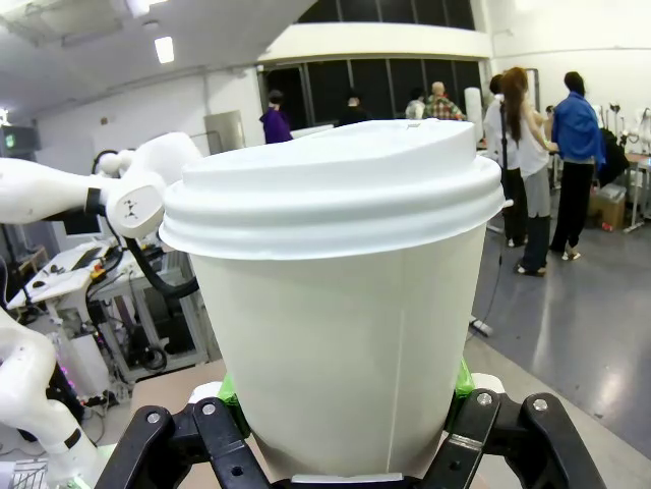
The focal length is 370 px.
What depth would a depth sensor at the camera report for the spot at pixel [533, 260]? 9.1 ft
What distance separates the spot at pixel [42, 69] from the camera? 8.7 ft
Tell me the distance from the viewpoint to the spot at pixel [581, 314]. 6.8 ft
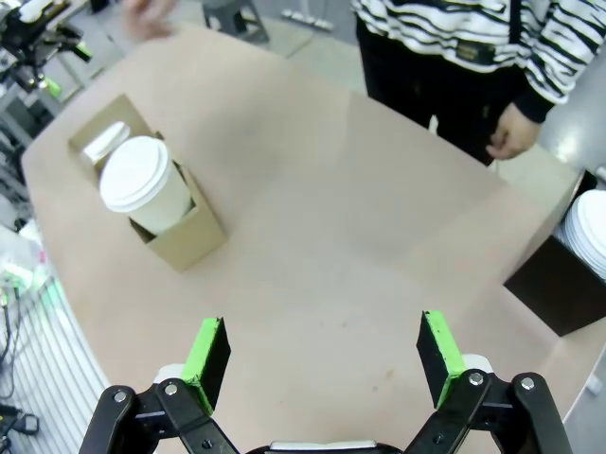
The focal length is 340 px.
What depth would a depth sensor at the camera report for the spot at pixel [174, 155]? 1.8 ft
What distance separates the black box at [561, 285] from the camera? 0.9 ft
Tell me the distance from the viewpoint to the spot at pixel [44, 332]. 2.0 ft
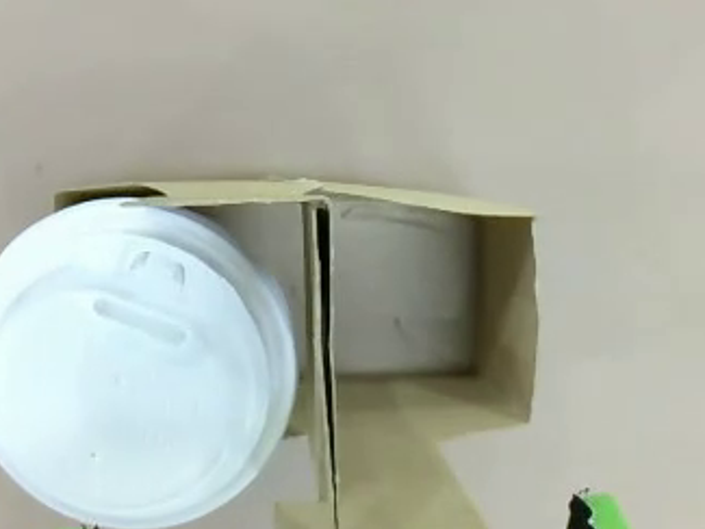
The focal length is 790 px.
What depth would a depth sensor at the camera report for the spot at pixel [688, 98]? 1.3 ft
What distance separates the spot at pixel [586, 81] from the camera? 1.3 ft
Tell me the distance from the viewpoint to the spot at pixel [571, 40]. 1.3 ft
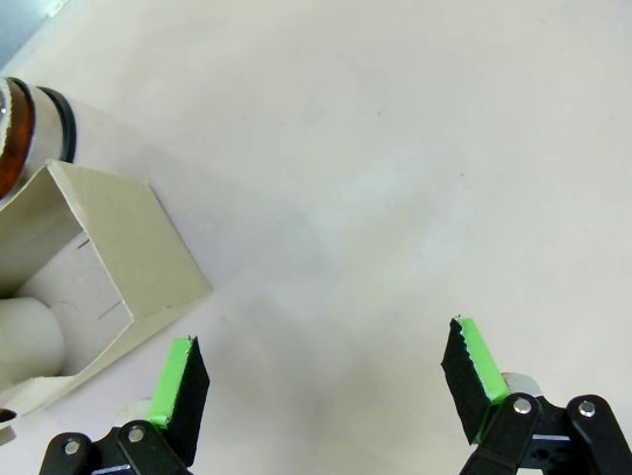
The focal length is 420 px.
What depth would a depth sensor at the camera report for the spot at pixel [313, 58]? 0.8 ft
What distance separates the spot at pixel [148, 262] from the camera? 0.6 ft
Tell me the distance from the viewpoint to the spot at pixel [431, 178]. 0.8 ft
